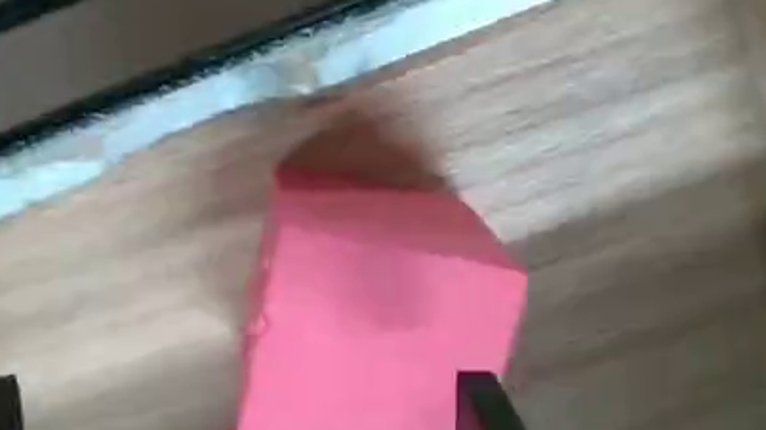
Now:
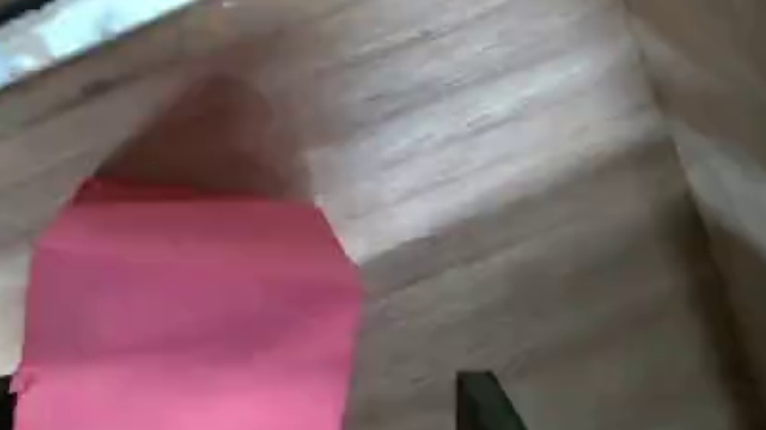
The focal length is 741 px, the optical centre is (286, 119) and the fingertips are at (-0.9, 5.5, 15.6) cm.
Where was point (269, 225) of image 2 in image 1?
[436, 216]
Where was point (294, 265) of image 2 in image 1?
[462, 251]
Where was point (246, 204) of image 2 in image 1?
[415, 197]
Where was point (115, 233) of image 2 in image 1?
[325, 218]
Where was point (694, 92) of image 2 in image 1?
out of view
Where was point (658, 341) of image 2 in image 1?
[746, 329]
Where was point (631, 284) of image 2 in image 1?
[727, 279]
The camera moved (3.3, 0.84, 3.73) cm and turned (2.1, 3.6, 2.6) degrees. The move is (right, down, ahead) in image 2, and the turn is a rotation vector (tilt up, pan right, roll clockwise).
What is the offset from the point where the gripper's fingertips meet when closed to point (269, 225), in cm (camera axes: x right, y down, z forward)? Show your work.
In image 1: (436, 216)
Lens distortion: small
Corrected for the turn = (436, 216) rotated by (-2.1, -3.6, -2.6) degrees = (394, 237)
Disparity in x = 394 - 269 = 125 px
Pixels from centre = 394 - 286 = 108 px
Depth = (focal length × move right - pixels from centre × move ahead) / disparity = (741 × 3.3 - 108 × 3.73) / 125 = (2445.3 - 402.84) / 125 = 2042.46 / 125 = 16.3 cm
Right of the camera = (x - centre x) × depth / focal length = (269 - 286) × 16.3 / 741 = -0.4 cm
Down from the camera = (y - centre y) × depth / focal length = (225 - 119) × 16.3 / 741 = 2.3 cm
Offset = (right, down, depth) - fingertips = (-0.4, 2.3, 16.3) - (-0.9, 5.5, 15.6) = (0.5, -3.2, 0.7) cm
Is that point where the fingertips would close? no
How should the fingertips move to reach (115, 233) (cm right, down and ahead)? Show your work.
In image 1: (325, 218)
Lens distortion: small
Corrected for the turn = (325, 218) rotated by (-2.1, -3.6, -2.6) degrees = (284, 245)
Disparity in x = 284 - 115 = 169 px
Pixels from centre = 284 - 286 = -2 px
Depth = (focal length × move right - pixels from centre × move ahead) / disparity = (741 × 3.3 - (-2) × 3.73) / 169 = (2445.3 - (-7.46)) / 169 = 2452.76 / 169 = 14.5 cm
Right of the camera = (x - centre x) × depth / focal length = (115 - 286) × 14.5 / 741 = -3.3 cm
Down from the camera = (y - centre y) × depth / focal length = (233 - 119) × 14.5 / 741 = 2.2 cm
Offset = (right, down, depth) - fingertips = (-3.3, 2.2, 14.5) - (-0.9, 5.5, 15.6) = (-2.4, -3.3, -1.1) cm
Is that point where the fingertips would close? no
